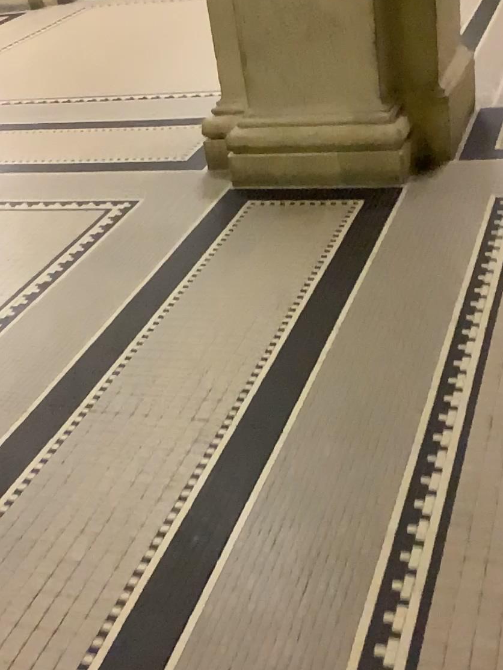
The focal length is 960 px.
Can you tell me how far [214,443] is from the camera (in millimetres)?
2301

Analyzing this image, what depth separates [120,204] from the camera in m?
3.82

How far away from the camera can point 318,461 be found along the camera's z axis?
2181mm

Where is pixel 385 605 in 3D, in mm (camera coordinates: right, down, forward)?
(250, 504, 1777)

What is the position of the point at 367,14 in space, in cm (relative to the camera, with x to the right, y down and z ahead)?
(41, -113, 337)

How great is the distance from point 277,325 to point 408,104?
1.33m

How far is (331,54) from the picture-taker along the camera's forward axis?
11.5ft

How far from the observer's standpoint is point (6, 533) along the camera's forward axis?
213cm

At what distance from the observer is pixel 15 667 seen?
177cm

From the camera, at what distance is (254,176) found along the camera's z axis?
147 inches

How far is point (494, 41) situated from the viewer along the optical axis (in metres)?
4.99

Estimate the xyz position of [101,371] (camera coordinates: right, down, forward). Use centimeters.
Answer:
(-42, 10, 268)

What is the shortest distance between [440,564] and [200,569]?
476 millimetres

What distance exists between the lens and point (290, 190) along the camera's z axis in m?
3.67

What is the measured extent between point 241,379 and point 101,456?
0.44 meters
